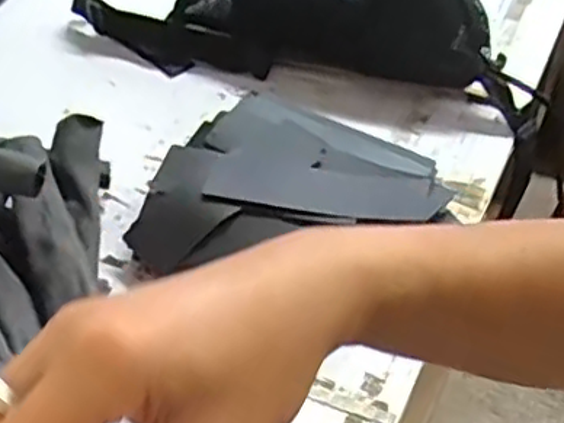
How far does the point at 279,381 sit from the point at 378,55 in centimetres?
53.5

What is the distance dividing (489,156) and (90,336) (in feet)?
1.60

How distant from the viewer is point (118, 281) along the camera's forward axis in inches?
21.81

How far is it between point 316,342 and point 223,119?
388 millimetres

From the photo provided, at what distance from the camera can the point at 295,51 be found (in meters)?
0.78

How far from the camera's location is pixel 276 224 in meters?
0.55

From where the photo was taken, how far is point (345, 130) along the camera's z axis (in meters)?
0.62

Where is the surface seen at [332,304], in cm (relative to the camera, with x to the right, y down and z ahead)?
(1.6, 3.0, 26.2)

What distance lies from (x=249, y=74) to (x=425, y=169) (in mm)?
205

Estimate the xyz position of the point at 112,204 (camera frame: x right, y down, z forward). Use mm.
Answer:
(-127, -5, 609)

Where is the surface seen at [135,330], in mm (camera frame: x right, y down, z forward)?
(-42, 34, 229)

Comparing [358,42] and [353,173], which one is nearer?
[353,173]

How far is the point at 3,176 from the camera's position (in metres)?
0.48

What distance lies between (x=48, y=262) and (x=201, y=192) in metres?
0.12

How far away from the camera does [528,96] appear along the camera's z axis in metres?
0.68

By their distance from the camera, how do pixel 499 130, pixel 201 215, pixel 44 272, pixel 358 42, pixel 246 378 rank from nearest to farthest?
pixel 246 378 → pixel 44 272 → pixel 201 215 → pixel 499 130 → pixel 358 42

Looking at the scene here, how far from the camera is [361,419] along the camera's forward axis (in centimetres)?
47.8

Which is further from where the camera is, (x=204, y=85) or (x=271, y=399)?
(x=204, y=85)

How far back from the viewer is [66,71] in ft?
2.35

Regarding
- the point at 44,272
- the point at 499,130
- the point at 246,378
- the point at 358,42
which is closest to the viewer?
the point at 246,378

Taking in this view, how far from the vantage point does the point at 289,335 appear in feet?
0.81

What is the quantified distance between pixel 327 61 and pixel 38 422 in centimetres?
60.6

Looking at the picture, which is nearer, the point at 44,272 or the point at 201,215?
the point at 44,272
